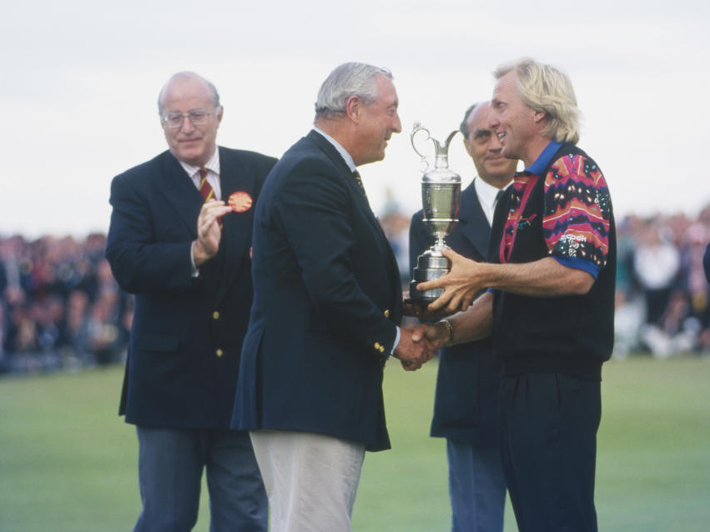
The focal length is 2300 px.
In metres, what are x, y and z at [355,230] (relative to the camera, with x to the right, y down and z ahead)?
(0.00, -0.13, 8.31)

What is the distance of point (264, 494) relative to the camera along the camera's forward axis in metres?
10.2

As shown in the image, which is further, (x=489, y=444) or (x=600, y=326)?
(x=489, y=444)

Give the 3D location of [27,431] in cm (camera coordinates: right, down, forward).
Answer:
(-315, 160, 2226)

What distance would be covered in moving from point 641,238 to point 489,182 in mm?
28018

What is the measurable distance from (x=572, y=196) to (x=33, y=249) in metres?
29.3

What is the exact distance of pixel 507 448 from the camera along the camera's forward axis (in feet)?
26.8

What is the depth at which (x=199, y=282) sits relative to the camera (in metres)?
9.86

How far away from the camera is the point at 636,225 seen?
39.5m

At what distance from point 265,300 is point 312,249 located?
0.48 metres

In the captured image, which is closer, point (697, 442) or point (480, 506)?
point (480, 506)

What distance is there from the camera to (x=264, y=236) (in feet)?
27.1

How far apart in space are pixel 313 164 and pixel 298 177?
0.07 meters

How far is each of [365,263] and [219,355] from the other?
1.76 m

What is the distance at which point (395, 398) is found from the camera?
26.9 m

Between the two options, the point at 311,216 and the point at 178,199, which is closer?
the point at 311,216

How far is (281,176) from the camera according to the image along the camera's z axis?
8.16 meters

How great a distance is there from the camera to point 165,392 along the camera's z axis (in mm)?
9803

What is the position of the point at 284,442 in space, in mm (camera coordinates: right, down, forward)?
(-250, 629, 8221)

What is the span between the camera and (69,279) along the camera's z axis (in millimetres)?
36411

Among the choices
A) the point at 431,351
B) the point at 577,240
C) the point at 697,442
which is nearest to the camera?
the point at 577,240

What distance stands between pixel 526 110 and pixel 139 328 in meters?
2.56

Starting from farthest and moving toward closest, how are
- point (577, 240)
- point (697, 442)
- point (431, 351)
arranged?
point (697, 442), point (431, 351), point (577, 240)
